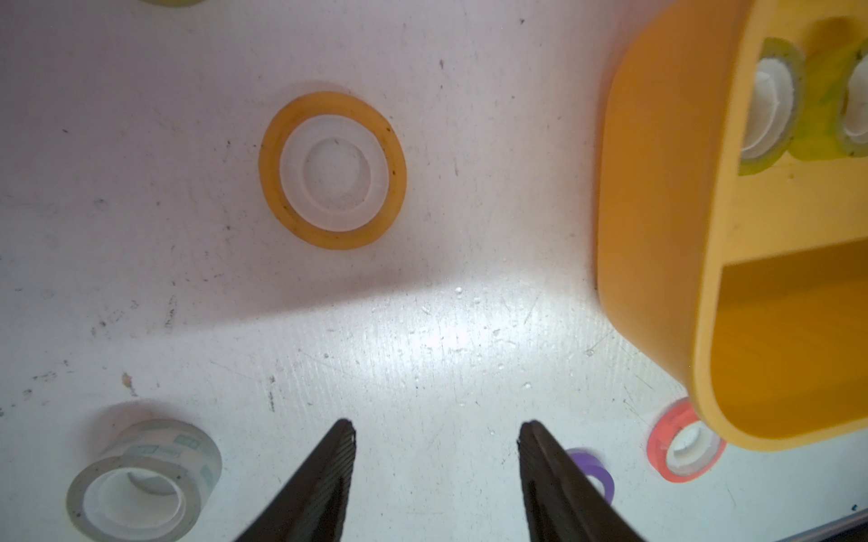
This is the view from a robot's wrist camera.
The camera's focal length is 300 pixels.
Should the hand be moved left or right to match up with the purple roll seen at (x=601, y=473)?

right

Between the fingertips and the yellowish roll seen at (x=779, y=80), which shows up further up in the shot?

the yellowish roll seen at (x=779, y=80)

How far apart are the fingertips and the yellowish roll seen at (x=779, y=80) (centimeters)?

20.1

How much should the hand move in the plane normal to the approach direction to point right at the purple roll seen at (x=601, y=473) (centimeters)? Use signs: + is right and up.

(10.0, -9.8)

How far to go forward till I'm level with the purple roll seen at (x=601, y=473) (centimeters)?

4.8

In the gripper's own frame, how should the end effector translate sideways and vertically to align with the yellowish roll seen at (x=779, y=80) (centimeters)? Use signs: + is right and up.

(15.1, 9.7)

